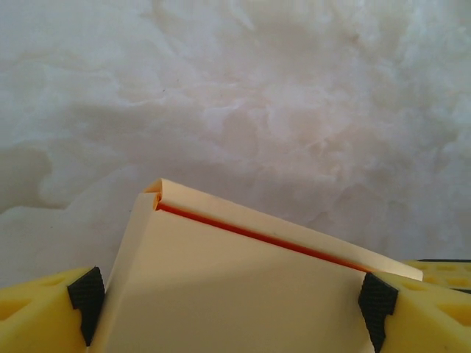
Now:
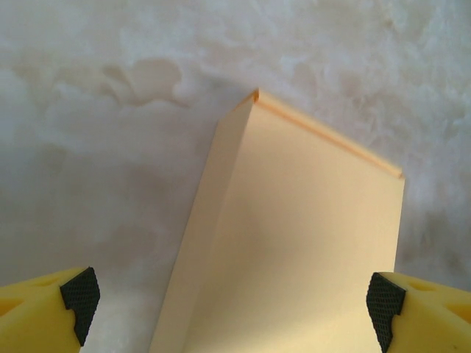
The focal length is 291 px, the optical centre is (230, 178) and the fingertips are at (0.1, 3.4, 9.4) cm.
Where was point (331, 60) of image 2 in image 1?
[277, 101]
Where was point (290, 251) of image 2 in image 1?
out of view
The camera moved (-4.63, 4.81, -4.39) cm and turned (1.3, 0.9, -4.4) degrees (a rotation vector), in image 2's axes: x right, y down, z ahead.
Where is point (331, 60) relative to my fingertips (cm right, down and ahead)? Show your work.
In image 1: (277, 101)
Lens distortion: small
Corrected for the turn = (277, 101) rotated by (-1.3, -0.9, 4.4) degrees = (278, 112)
Parallax in x = 278 − 331 = -53 px
Pixels from centre = 278 − 230 = 48 px
Depth = (focal length × move right − pixels from centre × move ahead) ÷ parallax = (291 × (-4.63) − 48 × (-4.39)) ÷ (-53) = (-1347.33 − (-210.72)) ÷ (-53) = -1136.61 ÷ (-53) = 21.4 cm
Right of the camera = (x − centre x) × depth ÷ focal length = (331 − 230) × 21.4 ÷ 291 = 7.4 cm
Down from the camera = (y − centre y) × depth ÷ focal length = (60 − 178) × 21.4 ÷ 291 = -8.7 cm
From the fingertips = (right, down, depth) − fingertips = (7.4, -8.7, 21.4) − (0.1, 3.4, 9.4) = (7.3, -12.1, 12.0) cm
Between the fingers? no
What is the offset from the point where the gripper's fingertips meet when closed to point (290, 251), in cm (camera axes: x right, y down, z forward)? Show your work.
In image 1: out of view, so can't triangulate
Depth ≈ 12.6 cm
Right of the camera = (x − centre x) × depth ÷ focal length = (290 − 230) × 12.6 ÷ 291 = 2.6 cm
Down from the camera = (y − centre y) × depth ÷ focal length = (251 − 178) × 12.6 ÷ 291 = 3.2 cm
From the fingertips = (right, down, depth) − fingertips = (2.6, 3.2, 12.6) − (0.1, 3.4, 9.4) = (2.5, -0.2, 3.2) cm
Between the fingers? no
